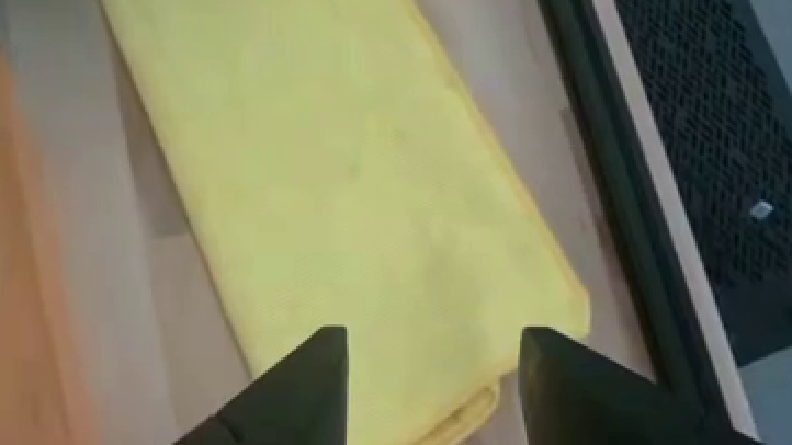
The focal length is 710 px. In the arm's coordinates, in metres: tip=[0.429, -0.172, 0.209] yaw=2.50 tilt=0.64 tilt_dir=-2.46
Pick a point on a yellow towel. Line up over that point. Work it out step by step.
Yellow towel: pixel (371, 229)
Spot straight below the gripper: (300, 394)
Error right in the image: about 0.031 m
Error up in the image: about 0.077 m
Image right, in the arm's axes = (cos(yaw), sin(yaw)) = (cos(2.50), sin(2.50)) = (-0.801, 0.598)
Image up, in the arm's axes = (-sin(yaw), cos(yaw)) = (-0.598, -0.801)
Move = error right * image right + error up * image up = 0.031 * (-0.801, 0.598) + 0.077 * (-0.598, -0.801) = (-0.071, -0.043) m
Goal = tip + move = (0.429, -0.172) + (-0.071, -0.043) = (0.358, -0.215) m
Length of the move = sqrt((-0.071)^2 + (-0.043)^2) = 0.083 m
Lined up before the move (within 0.02 m)? 0.083 >= 0.02, so no
